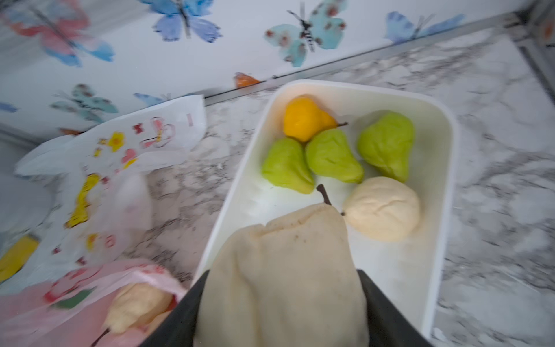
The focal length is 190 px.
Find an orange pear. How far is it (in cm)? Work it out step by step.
Location: (303, 118)
Edge pixels: (282, 129), (322, 109)
Span in pixels = sqrt((322 - 282)^2 + (129 - 109)^2) = 45 px
True span ≈ 6.5 cm
Depth = focal length * true span / span in pixels = 190 * 6.5 / 45 = 27.4 cm
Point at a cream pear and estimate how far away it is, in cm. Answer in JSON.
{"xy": [285, 240], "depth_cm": 8.0}
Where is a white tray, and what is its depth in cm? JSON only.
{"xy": [444, 144], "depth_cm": 23.3}
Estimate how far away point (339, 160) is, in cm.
25.5
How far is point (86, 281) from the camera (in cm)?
22.7
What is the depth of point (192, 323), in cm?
7.2
